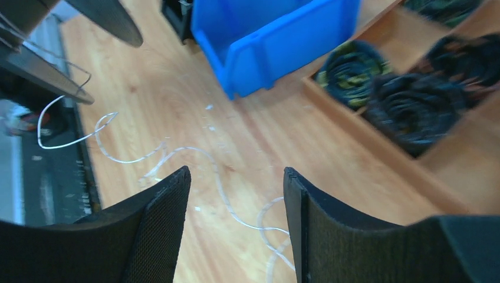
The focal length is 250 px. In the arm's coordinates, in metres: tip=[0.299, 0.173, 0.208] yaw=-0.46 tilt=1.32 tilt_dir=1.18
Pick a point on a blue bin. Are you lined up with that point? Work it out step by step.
Blue bin: at (261, 38)
Where the gripper would land, going straight down: (280, 220)
Gap right in the image ~ 0.001 m
Gap up in the image ~ 0.203 m
Image right, in the arm's axes = (cos(yaw), sin(yaw)) = (cos(-0.46), sin(-0.46)) = (0.896, -0.444)
Image up, in the arm's axes = (-sin(yaw), cos(yaw)) = (0.444, 0.896)
Move = gap right * image right + gap up * image up = 0.001 * (0.896, -0.444) + 0.203 * (0.444, 0.896) = (0.091, 0.181) m
Goal = tip + move = (0.299, 0.173) + (0.091, 0.181) = (0.390, 0.354) m
Distance to move = sqrt(0.091**2 + 0.181**2) = 0.203 m
Lined up (within 0.02 m)? 0.203 >= 0.02, so no
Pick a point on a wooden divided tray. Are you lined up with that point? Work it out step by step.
Wooden divided tray: at (452, 174)
Where the gripper would land, going straight down: (280, 220)
Gap right in the image ~ 0.206 m
Gap up in the image ~ 0.045 m
Image right, in the arm's axes = (cos(yaw), sin(yaw)) = (cos(-0.46), sin(-0.46)) = (0.896, -0.444)
Image up, in the arm's axes = (-sin(yaw), cos(yaw)) = (0.444, 0.896)
Move = gap right * image right + gap up * image up = 0.206 * (0.896, -0.444) + 0.045 * (0.444, 0.896) = (0.205, -0.051) m
Goal = tip + move = (0.299, 0.173) + (0.205, -0.051) = (0.504, 0.122) m
Distance to move = sqrt(0.205**2 + (-0.051)**2) = 0.211 m
Lined up (within 0.02 m)? 0.211 >= 0.02, so no
